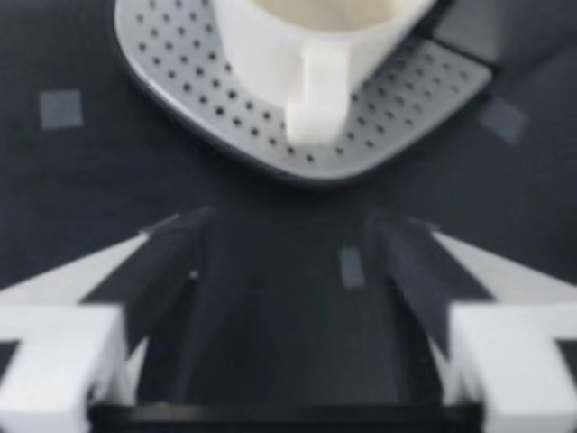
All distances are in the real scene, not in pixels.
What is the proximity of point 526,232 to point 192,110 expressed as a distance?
179mm

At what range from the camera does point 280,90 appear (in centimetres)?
23.8

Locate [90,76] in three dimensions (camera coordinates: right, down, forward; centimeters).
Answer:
(-9.7, -7.4, 28.4)

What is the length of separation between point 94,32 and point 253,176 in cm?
10.8

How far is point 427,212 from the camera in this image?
0.291 m

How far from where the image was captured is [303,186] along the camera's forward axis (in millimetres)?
263

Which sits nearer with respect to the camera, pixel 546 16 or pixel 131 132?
pixel 546 16

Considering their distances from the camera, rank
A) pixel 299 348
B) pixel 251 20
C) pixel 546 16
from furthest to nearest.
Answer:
pixel 299 348, pixel 546 16, pixel 251 20

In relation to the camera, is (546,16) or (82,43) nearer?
(546,16)

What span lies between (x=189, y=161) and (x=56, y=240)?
0.073 meters

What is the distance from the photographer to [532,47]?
0.842ft

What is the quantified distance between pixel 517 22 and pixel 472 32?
0.022m

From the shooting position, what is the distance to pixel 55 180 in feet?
0.897

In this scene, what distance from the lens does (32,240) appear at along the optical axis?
0.877 ft

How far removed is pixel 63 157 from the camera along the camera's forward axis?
10.85 inches

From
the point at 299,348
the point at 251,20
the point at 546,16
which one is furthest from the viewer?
the point at 299,348

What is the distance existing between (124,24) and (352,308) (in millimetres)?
168

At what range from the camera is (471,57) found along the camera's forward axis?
27.8 centimetres

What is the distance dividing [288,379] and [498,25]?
18.6 centimetres

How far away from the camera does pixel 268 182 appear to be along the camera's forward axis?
28.5 centimetres

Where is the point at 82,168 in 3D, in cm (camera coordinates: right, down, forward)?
(-9.8, -2.7, 27.6)

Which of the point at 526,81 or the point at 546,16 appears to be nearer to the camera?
the point at 546,16

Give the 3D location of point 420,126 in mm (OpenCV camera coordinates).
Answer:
(62, -45, 265)
